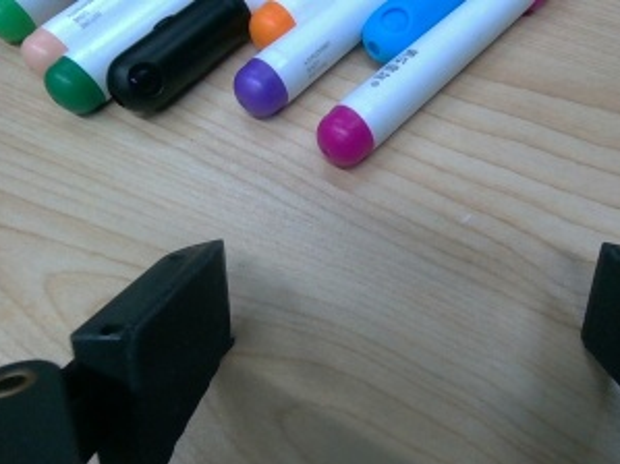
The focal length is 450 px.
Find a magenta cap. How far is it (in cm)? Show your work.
Location: (345, 139)
Edge pixels: (324, 119), (364, 158)
Span in the image = sqrt((364 - 324)^2 + (158 - 119)^2) = 56 px
Real span ≈ 1.4 cm
Depth = focal length * real span / span in the image = 450 * 1.4 / 56 = 11.2 cm
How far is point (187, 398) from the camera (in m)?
0.074
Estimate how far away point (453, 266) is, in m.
0.110
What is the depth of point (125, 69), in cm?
12.2
